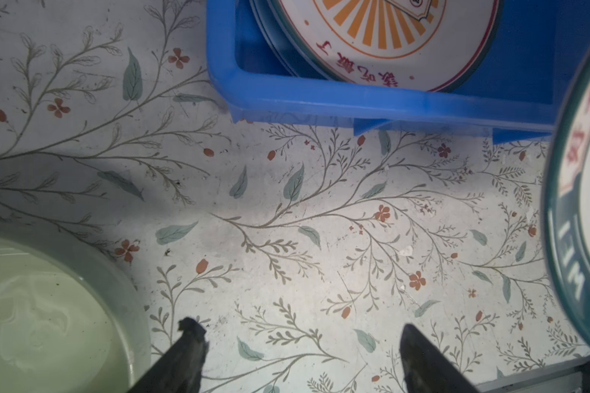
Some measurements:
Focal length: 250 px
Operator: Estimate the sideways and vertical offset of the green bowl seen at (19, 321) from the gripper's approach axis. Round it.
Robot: Move the gripper 19 cm to the left and 6 cm down.
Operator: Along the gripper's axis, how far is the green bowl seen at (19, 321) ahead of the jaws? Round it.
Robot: 6 cm ahead.
